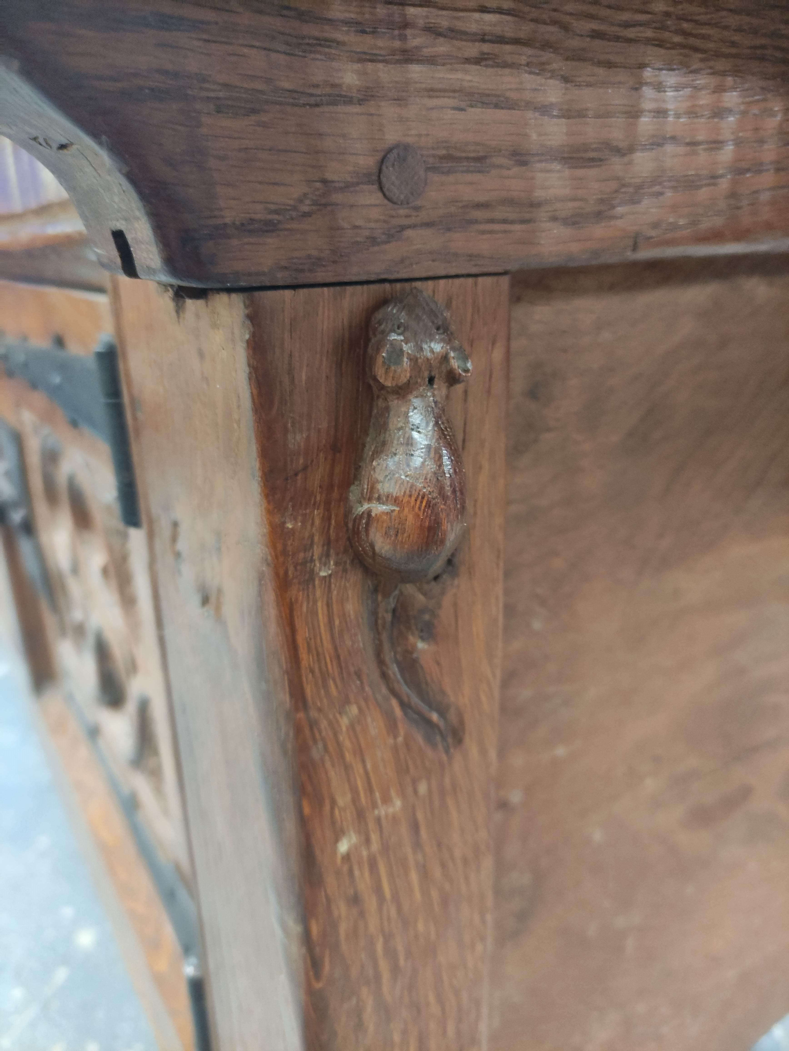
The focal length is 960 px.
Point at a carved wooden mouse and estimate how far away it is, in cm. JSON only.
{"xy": [409, 474], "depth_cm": 17.4}
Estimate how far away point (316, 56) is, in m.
0.152
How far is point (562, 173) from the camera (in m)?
0.179
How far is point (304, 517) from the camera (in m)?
0.179
